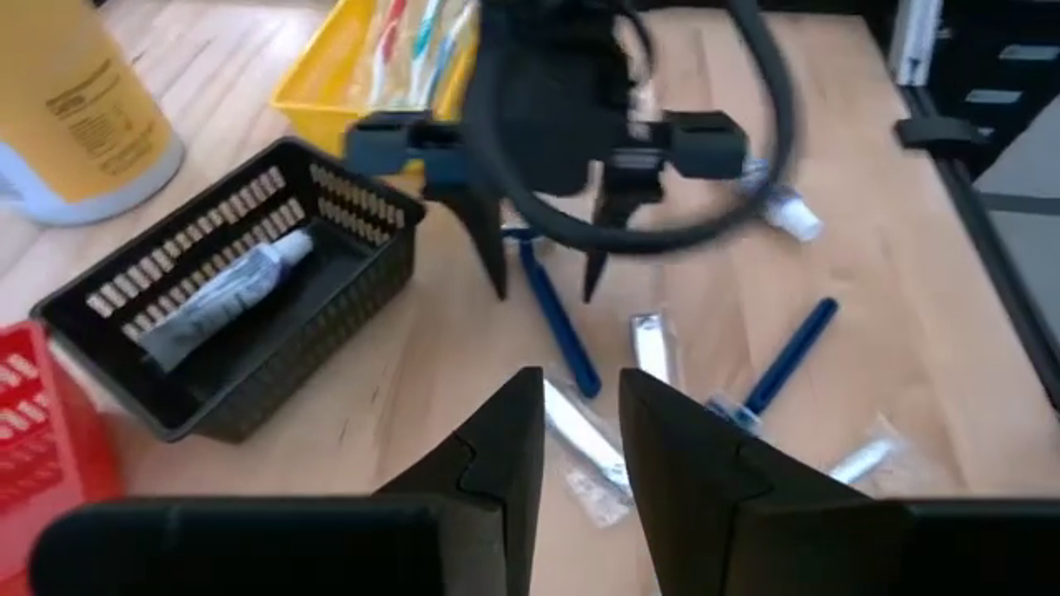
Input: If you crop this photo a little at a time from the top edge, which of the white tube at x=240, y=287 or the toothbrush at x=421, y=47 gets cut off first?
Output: The toothbrush.
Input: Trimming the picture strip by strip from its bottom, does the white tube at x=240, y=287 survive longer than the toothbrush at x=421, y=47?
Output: No.
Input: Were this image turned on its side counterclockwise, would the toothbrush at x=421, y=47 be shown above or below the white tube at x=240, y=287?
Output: Above.
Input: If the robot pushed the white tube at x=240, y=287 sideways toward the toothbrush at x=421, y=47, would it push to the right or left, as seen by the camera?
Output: Right.
